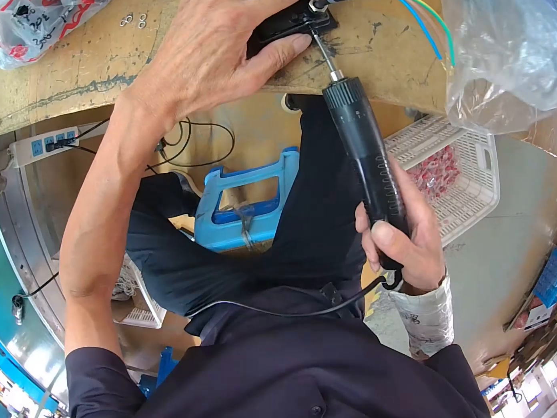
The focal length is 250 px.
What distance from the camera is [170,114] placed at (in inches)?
6.21

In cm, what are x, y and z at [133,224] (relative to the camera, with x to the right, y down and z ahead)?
(-31.1, 3.5, 46.2)

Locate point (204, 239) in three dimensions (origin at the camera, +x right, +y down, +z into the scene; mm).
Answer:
(-171, 73, 553)

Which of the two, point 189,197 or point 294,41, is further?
point 189,197

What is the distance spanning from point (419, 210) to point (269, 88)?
0.18 meters

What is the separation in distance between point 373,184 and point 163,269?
0.41m

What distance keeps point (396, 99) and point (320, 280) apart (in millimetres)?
326

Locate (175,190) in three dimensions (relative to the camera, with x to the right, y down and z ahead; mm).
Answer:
(-352, -64, 793)

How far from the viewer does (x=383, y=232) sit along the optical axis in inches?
7.71

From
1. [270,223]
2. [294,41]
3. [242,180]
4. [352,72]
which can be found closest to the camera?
[294,41]

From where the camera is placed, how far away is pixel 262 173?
80.0 centimetres

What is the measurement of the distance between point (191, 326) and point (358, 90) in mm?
468

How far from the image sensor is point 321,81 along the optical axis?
0.641ft

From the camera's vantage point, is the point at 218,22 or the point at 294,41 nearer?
the point at 218,22

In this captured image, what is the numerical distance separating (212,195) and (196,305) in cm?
37.9

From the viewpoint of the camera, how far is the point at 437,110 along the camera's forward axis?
205 millimetres

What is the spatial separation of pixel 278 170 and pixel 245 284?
1.497 feet

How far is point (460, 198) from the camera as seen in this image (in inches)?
37.13

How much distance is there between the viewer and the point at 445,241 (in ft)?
2.82

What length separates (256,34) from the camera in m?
0.16

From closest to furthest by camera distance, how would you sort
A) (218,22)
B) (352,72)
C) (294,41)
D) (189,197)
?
(218,22), (294,41), (352,72), (189,197)

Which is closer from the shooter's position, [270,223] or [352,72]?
[352,72]

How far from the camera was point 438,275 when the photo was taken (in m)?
0.21
